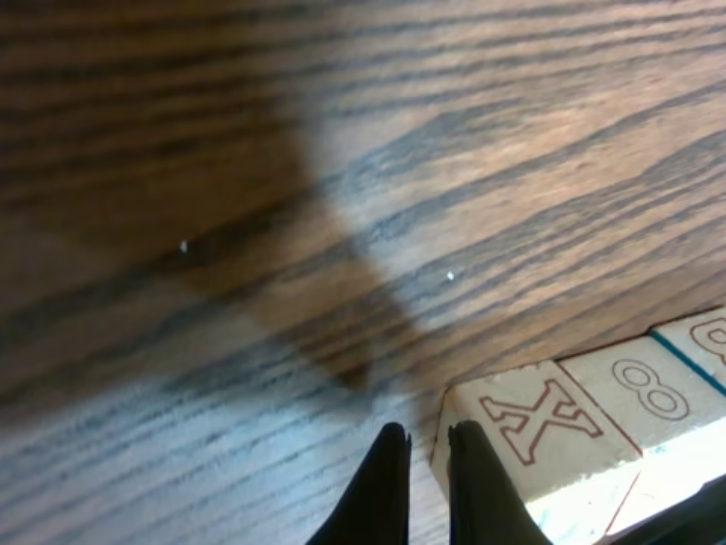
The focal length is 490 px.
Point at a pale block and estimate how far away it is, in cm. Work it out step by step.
Position in the image: (566, 453)
Edge pixels: (444, 400), (629, 488)
Span in the image = sqrt((629 - 444)^2 + (488 - 400)^2) = 205 px
Real span: about 4.1 cm
Depth = focal length * real span / span in the image = 490 * 4.1 / 205 = 9.8 cm
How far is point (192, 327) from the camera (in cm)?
7.4
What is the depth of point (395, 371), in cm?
9.8
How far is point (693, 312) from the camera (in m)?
0.134
